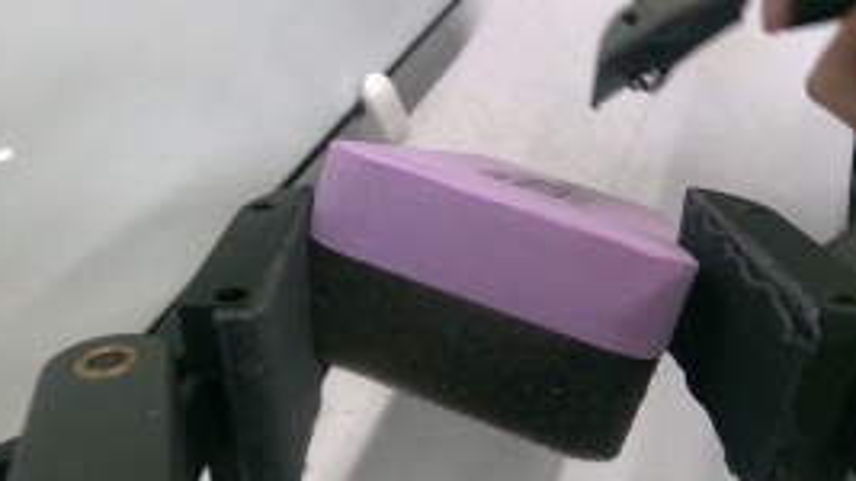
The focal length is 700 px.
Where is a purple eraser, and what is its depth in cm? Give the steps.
Location: (504, 235)
Opposite edges: (325, 171), (684, 299)
Span in the image = √((684 − 325)² + (299 − 171)²) = 381 px
Real span ≈ 5.4 cm
Distance = focal length × real span ÷ span in the image = 700 × 5.4 ÷ 381 = 9.9 cm
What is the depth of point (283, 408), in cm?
8.6
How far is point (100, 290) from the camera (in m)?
0.142
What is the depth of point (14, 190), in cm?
12.5
